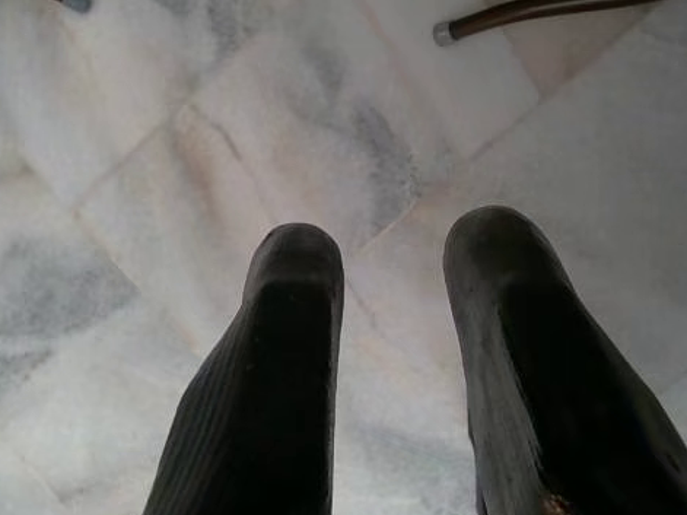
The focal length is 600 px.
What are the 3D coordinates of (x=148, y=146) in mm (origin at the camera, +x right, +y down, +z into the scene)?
(-226, -129, 684)

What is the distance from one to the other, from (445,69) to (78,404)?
56.1 cm

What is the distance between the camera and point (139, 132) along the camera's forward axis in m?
0.69

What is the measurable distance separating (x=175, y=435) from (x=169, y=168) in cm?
64.8

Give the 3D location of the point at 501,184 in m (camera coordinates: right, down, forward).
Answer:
(0.166, -0.077, 0.617)

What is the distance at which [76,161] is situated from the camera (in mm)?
700

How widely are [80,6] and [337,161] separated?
14.43 inches

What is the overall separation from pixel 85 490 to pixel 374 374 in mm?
358

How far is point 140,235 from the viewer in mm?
686

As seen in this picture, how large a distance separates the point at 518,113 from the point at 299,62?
0.809ft

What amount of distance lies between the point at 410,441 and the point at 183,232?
33.7 cm

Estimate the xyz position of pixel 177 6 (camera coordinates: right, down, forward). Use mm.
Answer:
(-194, -294, 678)

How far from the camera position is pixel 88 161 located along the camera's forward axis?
27.46 inches

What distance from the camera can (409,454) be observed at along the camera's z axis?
0.63 metres

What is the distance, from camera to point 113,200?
69.2cm

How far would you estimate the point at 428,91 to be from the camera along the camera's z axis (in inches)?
24.85

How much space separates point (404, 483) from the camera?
2.056 feet

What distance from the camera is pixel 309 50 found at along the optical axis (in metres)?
0.65
